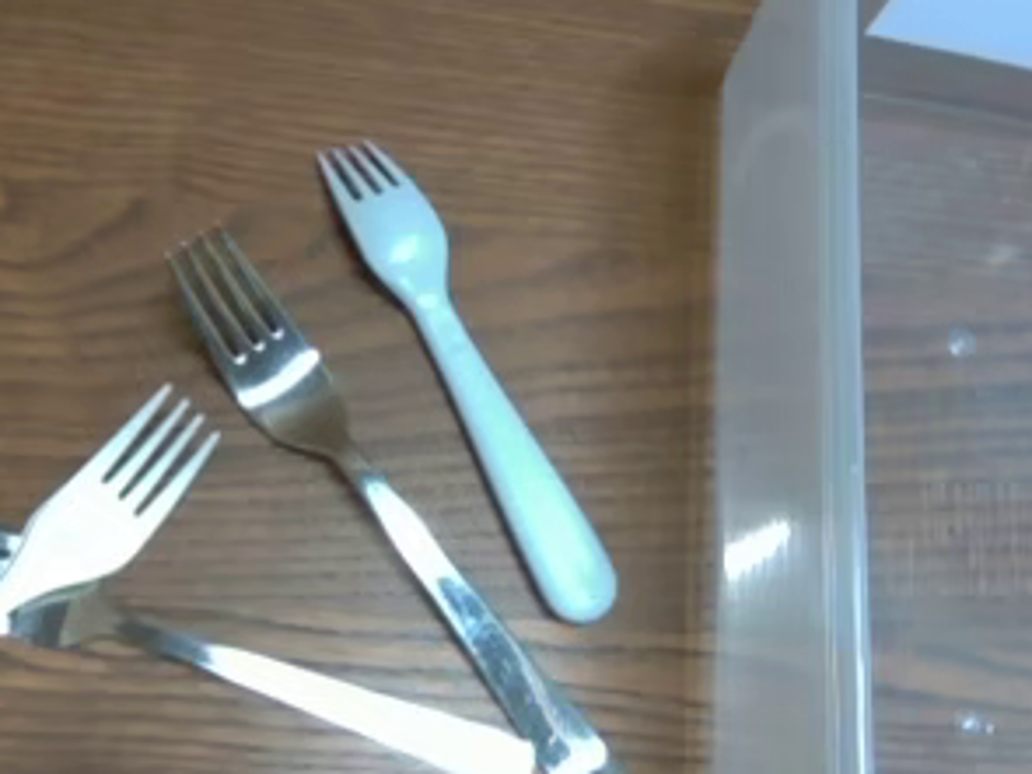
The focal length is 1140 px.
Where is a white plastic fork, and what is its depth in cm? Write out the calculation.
Position in the image: (390, 215)
Edge pixels: (353, 148), (601, 615)
Size in the image = sqrt((601 - 353)^2 + (615 - 148)^2) = 529 px
Real size: about 15.7 cm
Depth = focal length * real size / size in the image = 1140 * 15.7 / 529 = 33.8 cm
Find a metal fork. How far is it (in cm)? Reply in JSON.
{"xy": [264, 355], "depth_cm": 31.8}
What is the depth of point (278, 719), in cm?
30.2
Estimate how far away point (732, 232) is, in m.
0.333
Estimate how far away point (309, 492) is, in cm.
31.8
